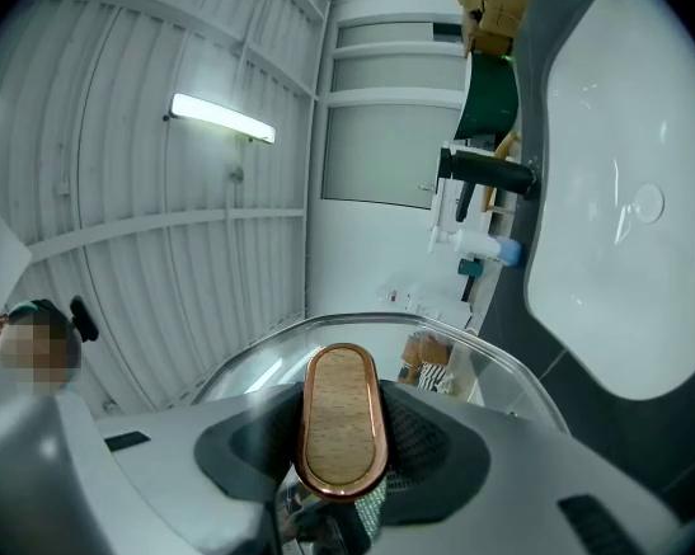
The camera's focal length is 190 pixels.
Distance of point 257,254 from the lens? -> 240 centimetres
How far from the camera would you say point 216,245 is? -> 180 centimetres
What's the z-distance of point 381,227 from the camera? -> 275 centimetres
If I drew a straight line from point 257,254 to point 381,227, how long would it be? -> 179 centimetres
